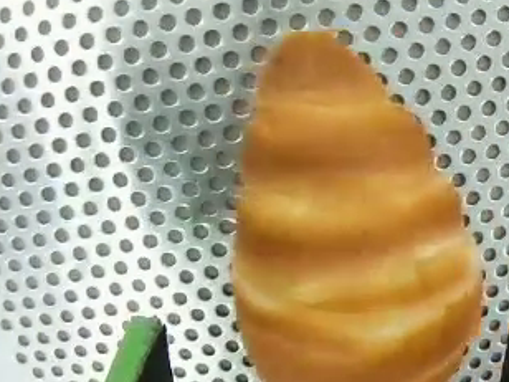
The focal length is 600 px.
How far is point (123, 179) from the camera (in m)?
0.172
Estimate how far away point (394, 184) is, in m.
0.143
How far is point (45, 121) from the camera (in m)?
0.165
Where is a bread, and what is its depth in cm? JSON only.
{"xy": [356, 262], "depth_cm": 14.0}
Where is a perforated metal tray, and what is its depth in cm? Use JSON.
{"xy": [58, 10], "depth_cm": 15.6}
